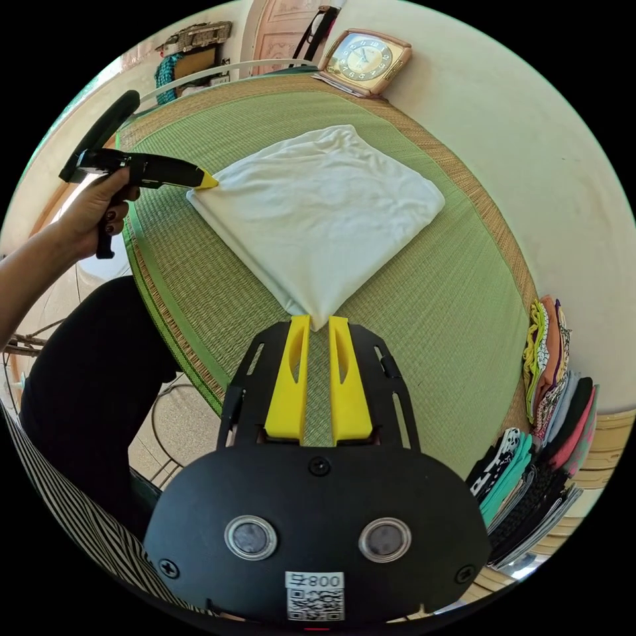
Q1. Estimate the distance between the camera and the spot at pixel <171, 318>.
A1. Roughly 19.2 centimeters from the viewpoint.

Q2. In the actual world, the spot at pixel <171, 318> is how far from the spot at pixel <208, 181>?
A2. roughly 21.2 centimeters

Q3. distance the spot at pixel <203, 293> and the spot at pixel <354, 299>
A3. Roughly 19.6 centimeters in a straight line.

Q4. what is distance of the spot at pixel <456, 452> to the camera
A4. 25.0 centimeters from the camera.

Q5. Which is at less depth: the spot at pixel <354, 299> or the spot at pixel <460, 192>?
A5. the spot at pixel <354, 299>

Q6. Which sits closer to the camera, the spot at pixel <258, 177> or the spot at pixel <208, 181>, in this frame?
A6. The spot at pixel <208, 181> is in front.

